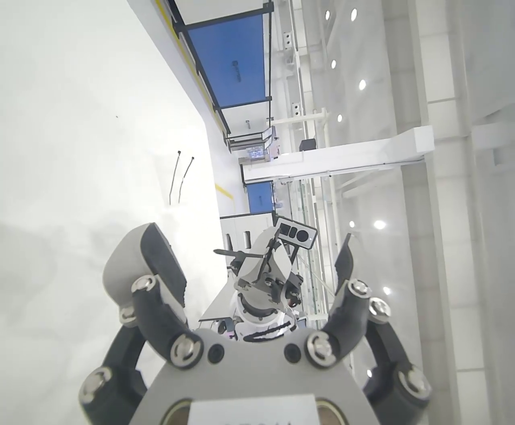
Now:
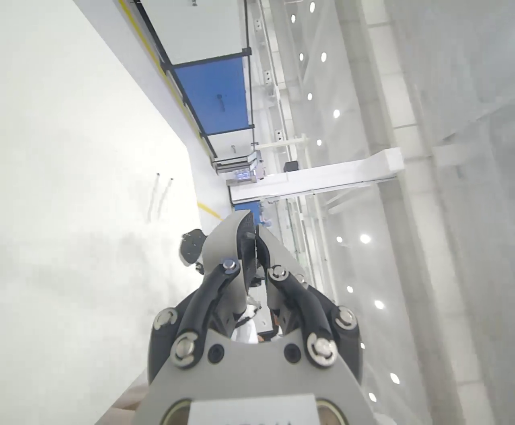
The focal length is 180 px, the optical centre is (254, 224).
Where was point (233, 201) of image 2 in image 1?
[245, 181]
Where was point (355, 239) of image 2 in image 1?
[369, 224]
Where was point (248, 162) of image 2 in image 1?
[263, 140]
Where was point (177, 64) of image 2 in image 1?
[190, 24]
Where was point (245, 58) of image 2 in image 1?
[266, 15]
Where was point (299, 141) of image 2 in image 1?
[319, 117]
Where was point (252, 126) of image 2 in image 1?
[269, 98]
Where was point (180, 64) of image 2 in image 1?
[194, 25]
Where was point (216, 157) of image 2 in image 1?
[229, 133]
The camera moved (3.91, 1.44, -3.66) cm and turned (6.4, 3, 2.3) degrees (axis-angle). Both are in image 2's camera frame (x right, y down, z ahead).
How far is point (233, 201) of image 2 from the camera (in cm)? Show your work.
Match in image 1: (245, 181)
Lens distortion: small
With the camera's turn undone = (245, 181) rotated by (-6.4, -3, -2.3) degrees = (234, 202)
Shift in x = 234 - 233 = 1 px, too small to triangulate
Estimated depth: about 453.4 cm
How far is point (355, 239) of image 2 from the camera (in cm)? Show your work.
Match in image 1: (369, 224)
Lens distortion: small
With the camera's turn undone = (369, 224) rotated by (-6.4, -3, -2.3) degrees = (357, 240)
Shift in x = 357 - 355 = 2 px, too small to triangulate
Estimated depth: about 422.8 cm
